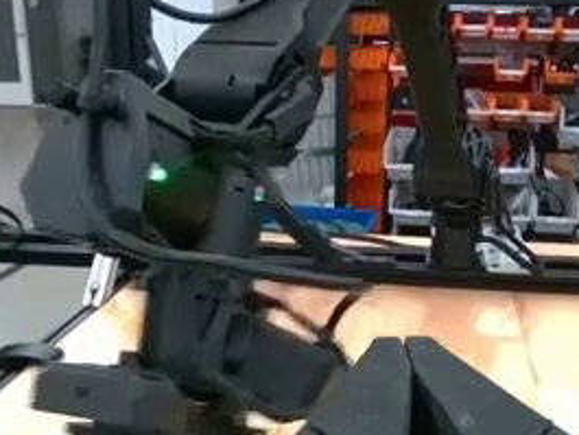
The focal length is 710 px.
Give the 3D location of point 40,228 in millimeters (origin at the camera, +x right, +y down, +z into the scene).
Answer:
(-108, 5, 315)

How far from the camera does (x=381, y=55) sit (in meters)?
2.631

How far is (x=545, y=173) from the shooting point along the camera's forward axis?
235.5 centimetres

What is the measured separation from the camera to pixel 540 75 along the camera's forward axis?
2.302 m

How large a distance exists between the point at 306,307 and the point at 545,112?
6.023ft

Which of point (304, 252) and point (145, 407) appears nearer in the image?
point (145, 407)

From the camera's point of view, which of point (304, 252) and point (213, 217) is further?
point (304, 252)

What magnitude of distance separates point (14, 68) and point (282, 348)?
5.053 meters

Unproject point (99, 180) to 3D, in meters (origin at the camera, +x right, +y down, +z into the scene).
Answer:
(-0.080, -0.015, 0.308)

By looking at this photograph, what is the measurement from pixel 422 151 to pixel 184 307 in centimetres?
42.0

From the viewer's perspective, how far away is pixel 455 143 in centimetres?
69.3

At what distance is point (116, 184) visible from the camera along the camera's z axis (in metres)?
0.305

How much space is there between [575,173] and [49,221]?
7.379 feet

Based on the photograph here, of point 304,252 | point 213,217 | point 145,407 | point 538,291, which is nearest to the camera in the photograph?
point 145,407

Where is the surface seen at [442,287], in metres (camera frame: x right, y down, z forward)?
(0.171, 0.078, 0.774)

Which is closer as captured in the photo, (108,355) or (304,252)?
(108,355)

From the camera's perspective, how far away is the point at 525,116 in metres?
2.295

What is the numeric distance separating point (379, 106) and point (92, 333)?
2152 mm

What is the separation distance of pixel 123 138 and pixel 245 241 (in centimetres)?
8.8

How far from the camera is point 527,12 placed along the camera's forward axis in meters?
2.259

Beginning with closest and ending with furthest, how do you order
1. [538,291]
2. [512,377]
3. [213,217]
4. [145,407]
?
1. [145,407]
2. [213,217]
3. [512,377]
4. [538,291]

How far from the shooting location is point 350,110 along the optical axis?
2.763 metres

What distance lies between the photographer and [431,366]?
0.091 meters
